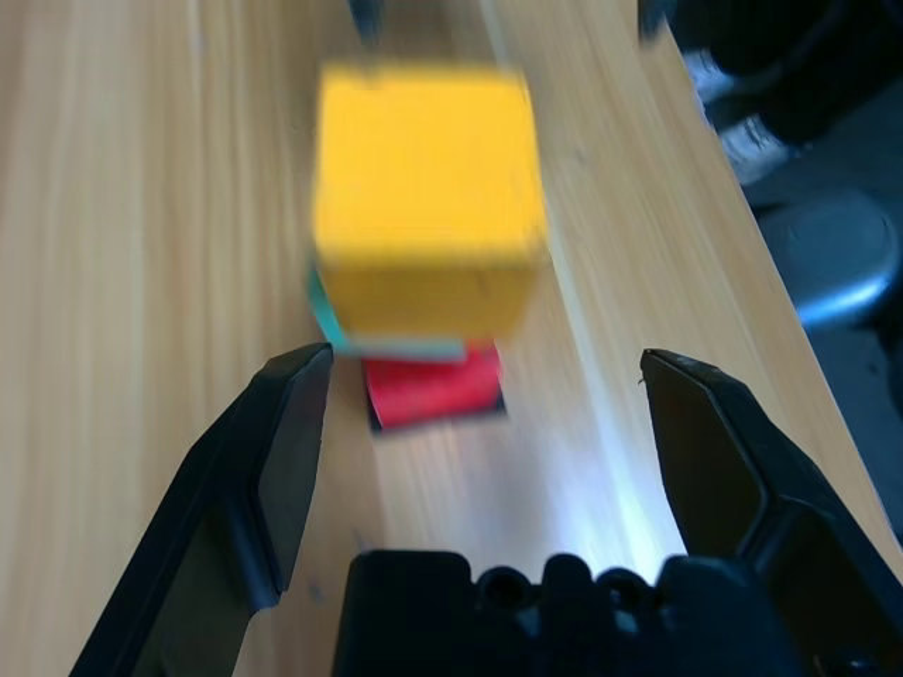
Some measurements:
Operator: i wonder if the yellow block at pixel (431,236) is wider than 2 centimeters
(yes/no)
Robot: Yes.
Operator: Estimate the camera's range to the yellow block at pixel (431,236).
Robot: 9.1 centimeters.
